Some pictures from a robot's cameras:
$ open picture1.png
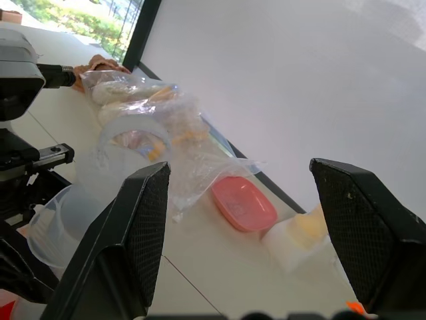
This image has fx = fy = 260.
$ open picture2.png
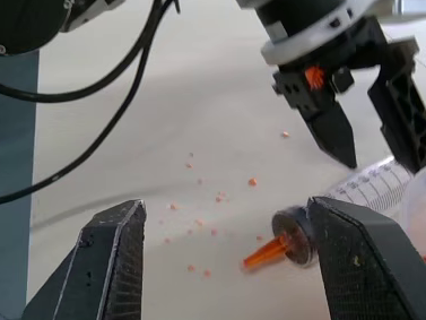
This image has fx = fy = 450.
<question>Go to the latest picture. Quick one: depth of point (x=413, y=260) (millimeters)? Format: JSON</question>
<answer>{"estimate_mm": 69}</answer>
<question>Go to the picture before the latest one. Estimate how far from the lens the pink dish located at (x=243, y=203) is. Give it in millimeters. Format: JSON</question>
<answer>{"estimate_mm": 543}</answer>
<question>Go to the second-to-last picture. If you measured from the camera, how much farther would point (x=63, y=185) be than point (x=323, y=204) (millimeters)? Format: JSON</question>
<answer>{"estimate_mm": 89}</answer>
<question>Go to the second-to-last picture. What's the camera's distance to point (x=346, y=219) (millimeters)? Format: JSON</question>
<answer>{"estimate_mm": 76}</answer>
